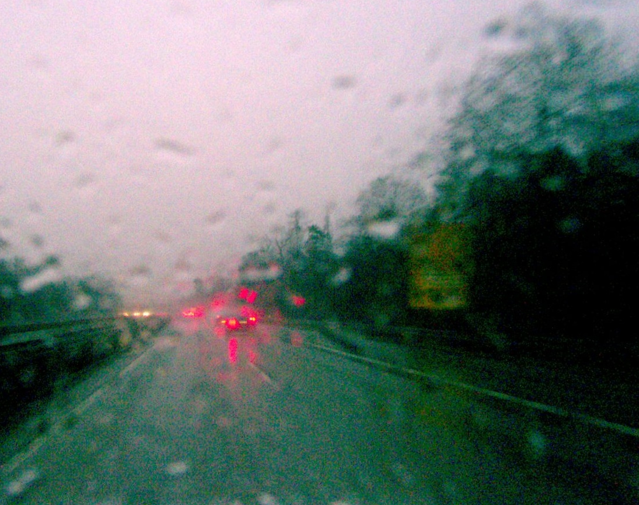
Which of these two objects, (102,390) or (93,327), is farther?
(93,327)

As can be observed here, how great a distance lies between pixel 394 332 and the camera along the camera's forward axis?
1097 inches

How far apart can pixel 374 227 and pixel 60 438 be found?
23.1 m

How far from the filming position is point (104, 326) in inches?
940

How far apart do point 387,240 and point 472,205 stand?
13.1 feet

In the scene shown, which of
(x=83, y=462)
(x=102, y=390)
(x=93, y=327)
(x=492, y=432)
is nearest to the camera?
(x=83, y=462)

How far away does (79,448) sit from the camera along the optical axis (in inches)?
224

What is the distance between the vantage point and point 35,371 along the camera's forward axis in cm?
976

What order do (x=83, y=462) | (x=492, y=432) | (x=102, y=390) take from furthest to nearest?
1. (x=492, y=432)
2. (x=102, y=390)
3. (x=83, y=462)

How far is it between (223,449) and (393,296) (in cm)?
2231

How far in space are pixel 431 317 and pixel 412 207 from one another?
5.16 m

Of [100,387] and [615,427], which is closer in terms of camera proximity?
[615,427]

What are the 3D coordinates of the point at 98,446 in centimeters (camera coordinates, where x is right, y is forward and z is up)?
(-253, 601, -220)

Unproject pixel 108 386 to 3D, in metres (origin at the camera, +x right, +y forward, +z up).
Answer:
(-4.21, 10.63, -2.64)

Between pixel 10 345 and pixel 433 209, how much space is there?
21.2 meters

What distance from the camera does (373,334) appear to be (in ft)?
92.3

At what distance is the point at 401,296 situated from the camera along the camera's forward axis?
2809cm

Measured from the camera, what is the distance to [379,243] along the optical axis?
28653 mm

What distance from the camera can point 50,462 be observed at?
511cm

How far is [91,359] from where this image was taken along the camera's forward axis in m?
14.4

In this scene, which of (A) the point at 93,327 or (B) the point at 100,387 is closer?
(B) the point at 100,387

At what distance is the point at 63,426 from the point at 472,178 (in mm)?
24289

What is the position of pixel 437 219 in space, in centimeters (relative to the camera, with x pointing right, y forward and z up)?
(523, 2851, 140)
